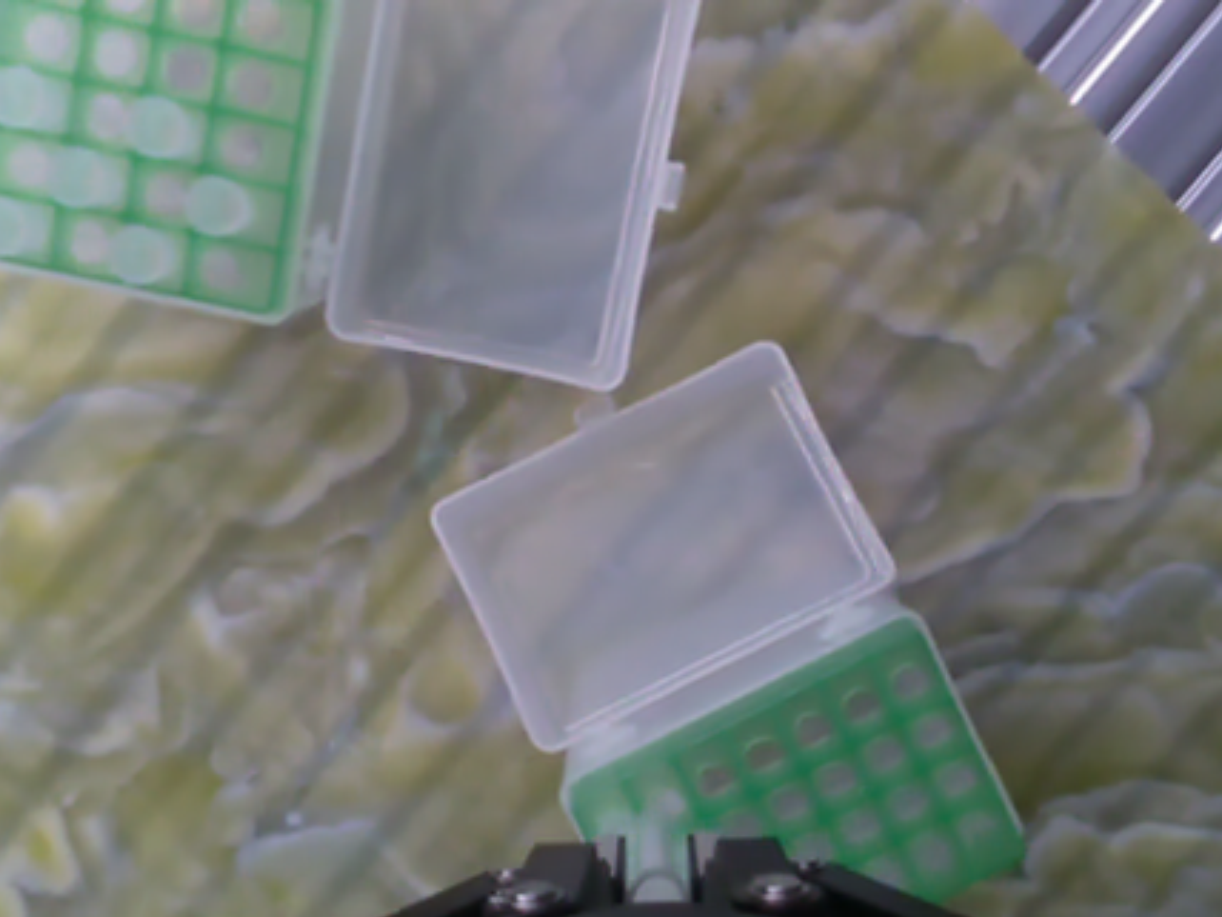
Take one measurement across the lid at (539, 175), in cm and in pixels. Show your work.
Actual size ≈ 9.1 cm
Endpoints: (354, 143), (671, 199)
Size in pixels = √((671 - 354)² + (199 - 143)²) = 322 px
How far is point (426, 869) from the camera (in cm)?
53.7
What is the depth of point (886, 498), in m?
0.527
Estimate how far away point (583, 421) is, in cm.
51.2
